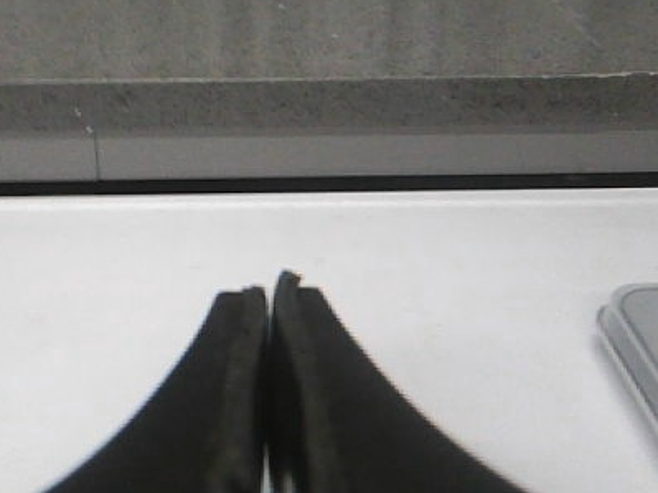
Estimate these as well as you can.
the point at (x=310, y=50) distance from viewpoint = 59 centimeters.
